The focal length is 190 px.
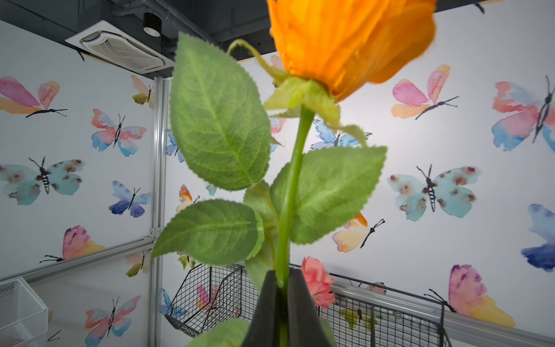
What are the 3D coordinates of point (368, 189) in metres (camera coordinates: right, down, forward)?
(0.034, 0.006, 0.074)

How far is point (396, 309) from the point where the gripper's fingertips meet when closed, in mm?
418

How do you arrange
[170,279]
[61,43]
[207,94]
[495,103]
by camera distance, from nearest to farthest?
[207,94] < [495,103] < [61,43] < [170,279]

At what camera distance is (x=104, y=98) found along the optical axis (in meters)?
0.58

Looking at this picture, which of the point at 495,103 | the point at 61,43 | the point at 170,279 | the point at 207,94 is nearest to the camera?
the point at 207,94

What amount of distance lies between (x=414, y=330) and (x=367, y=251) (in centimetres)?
15.8

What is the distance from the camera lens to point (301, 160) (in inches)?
3.19

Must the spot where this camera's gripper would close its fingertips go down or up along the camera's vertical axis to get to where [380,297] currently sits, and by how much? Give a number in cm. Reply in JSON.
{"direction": "down", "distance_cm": 19.2}

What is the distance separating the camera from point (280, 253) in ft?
0.27

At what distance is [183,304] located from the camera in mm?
672

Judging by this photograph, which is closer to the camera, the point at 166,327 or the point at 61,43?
the point at 61,43

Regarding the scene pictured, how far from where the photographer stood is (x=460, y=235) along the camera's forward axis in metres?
0.37

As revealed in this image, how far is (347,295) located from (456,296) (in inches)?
7.93

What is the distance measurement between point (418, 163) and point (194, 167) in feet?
1.50

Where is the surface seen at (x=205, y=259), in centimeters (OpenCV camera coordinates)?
(-3.1, 3.4, 8.2)

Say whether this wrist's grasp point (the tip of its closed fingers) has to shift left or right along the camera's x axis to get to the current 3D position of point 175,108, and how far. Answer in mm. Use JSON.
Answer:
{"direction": "left", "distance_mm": 39}

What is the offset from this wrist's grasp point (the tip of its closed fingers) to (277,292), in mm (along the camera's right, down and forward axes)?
(-1, -3, -13)

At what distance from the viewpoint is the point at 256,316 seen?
67 millimetres

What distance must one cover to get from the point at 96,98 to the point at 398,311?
91.6 centimetres

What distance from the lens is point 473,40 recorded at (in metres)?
0.36

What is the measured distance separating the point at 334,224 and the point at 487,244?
0.47 m

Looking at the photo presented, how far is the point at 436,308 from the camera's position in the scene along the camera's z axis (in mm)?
373

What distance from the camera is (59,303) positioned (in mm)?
513

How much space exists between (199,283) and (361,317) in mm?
497

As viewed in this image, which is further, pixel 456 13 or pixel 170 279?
pixel 170 279

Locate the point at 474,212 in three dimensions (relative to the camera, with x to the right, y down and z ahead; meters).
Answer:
(0.370, 0.071, 0.365)
